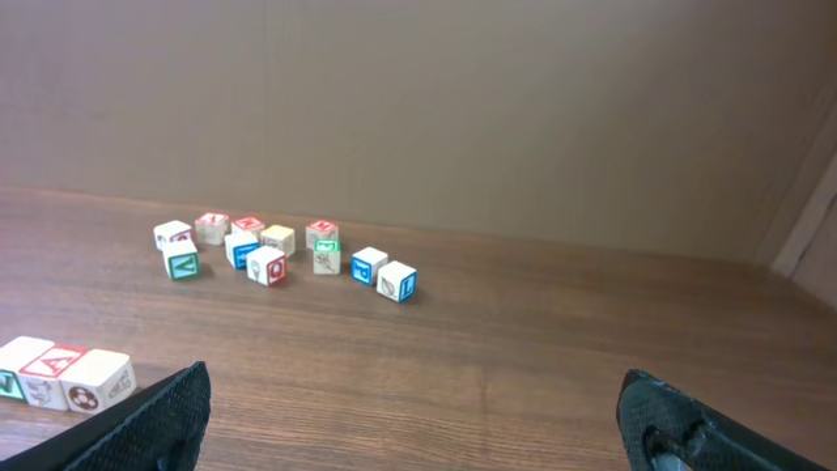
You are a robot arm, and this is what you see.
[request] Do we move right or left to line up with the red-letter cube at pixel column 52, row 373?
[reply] For the red-letter cube at pixel column 52, row 373, it's left.
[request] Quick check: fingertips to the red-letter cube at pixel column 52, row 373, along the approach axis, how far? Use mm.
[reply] That'd be 150 millimeters.
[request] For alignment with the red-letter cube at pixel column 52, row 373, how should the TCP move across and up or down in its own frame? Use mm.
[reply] Go 250 millimeters to the left and 136 millimeters down.
